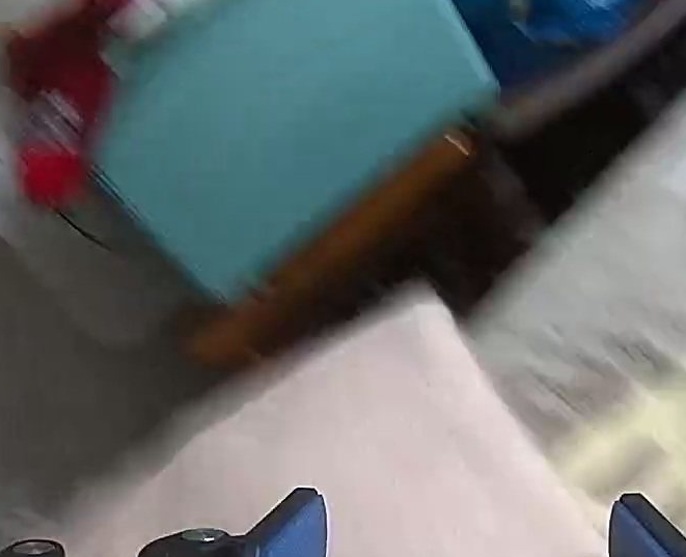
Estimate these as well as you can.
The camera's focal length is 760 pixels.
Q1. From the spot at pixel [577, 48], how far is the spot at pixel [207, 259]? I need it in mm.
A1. 486

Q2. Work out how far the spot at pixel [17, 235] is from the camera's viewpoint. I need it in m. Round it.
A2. 1.07

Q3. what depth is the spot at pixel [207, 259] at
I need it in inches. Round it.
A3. 33

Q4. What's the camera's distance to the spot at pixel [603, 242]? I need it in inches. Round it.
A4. 16

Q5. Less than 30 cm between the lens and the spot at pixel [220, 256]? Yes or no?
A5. No.

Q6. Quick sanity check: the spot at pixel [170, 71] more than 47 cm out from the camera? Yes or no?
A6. Yes.

